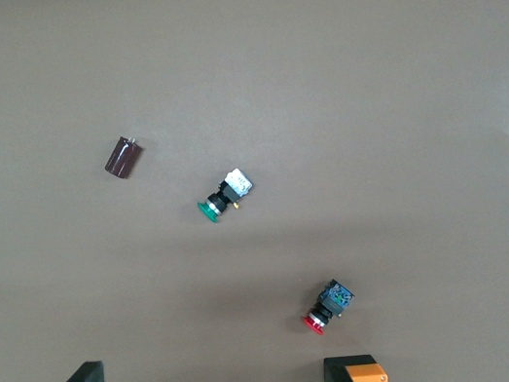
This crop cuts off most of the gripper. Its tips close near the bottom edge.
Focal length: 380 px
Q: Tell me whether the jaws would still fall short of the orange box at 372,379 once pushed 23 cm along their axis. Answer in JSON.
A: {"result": true}
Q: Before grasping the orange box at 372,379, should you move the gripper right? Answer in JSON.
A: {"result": true}
